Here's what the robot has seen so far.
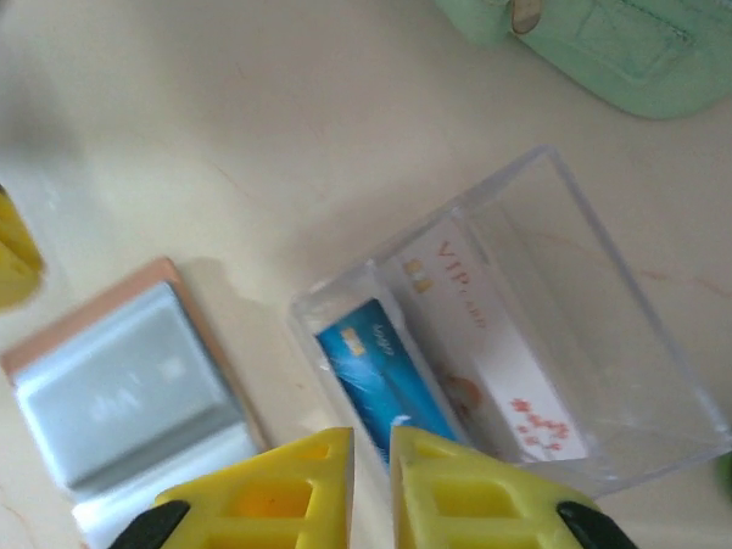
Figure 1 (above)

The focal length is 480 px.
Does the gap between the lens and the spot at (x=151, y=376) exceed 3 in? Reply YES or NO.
YES
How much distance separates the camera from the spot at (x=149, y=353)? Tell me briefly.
Maybe 8.6 in.
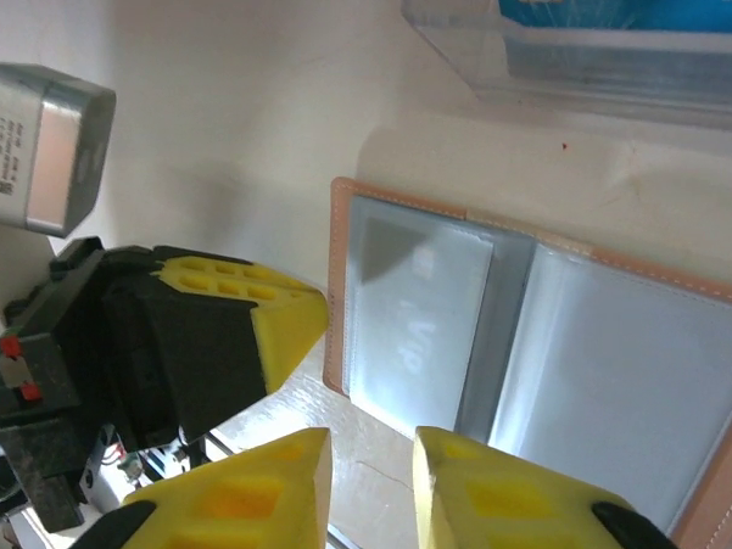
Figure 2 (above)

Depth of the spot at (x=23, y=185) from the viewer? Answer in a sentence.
It's about 5.3 in away.
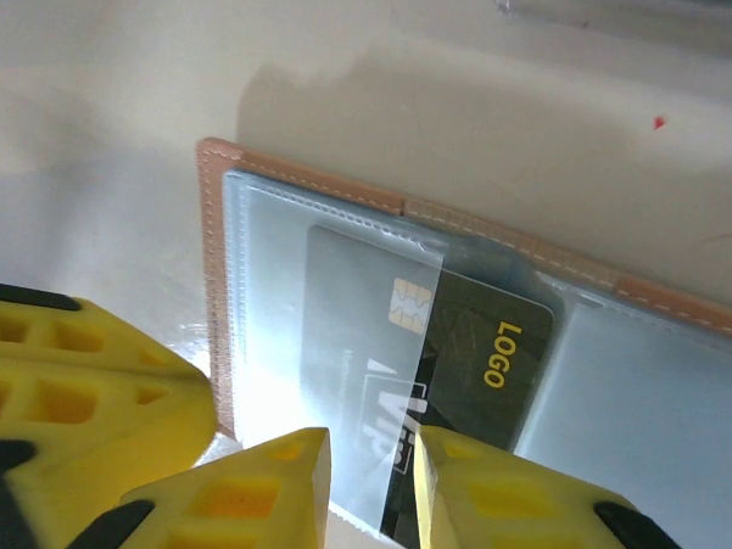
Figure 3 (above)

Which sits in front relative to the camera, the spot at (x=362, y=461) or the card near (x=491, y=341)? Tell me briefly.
the card near (x=491, y=341)
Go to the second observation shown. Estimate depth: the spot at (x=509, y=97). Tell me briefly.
About 5.7 in.
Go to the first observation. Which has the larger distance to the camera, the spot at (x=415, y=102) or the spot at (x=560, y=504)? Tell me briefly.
The spot at (x=415, y=102), I'd say.
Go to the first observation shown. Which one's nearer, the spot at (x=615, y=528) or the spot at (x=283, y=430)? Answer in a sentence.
That's the spot at (x=615, y=528).
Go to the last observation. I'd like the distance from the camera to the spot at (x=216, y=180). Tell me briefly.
5.1 in, roughly.
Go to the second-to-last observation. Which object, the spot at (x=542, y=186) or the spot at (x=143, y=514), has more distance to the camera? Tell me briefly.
Looks like the spot at (x=542, y=186).
